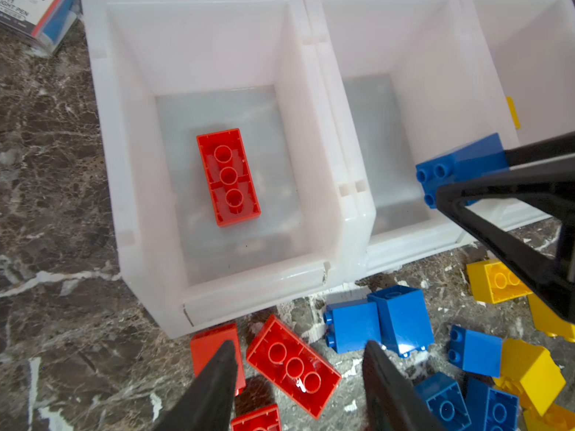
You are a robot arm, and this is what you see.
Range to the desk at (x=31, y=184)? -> It's roughly 18.5 centimeters from the lens.
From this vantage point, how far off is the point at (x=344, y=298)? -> It's 21.2 centimeters away.
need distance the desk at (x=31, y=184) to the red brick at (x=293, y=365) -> roughly 22.3 centimeters
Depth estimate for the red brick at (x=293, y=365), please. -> Approximately 18.0 centimeters.
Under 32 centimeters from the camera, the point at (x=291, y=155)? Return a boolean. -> True
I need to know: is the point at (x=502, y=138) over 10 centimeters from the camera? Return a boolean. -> True
